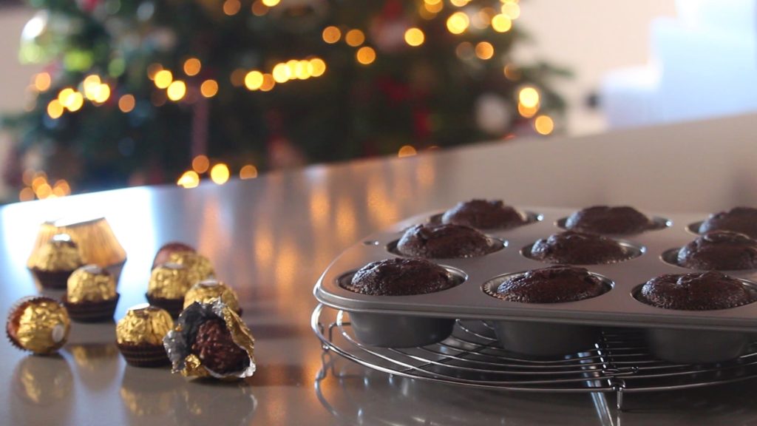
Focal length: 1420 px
Tell me the distance from the viewpoint to the chocolate cupcake near column 551, row 285. Use centimeters. Number only.
76.8
Checking: how far is the brown paper cup liner near column 92, row 310 from my camera right now? Use centimeters. Number only.
88.9
Tell me the distance from the viewpoint to the crumpled foil near column 189, row 334. Use centimeters. Number only.
78.4
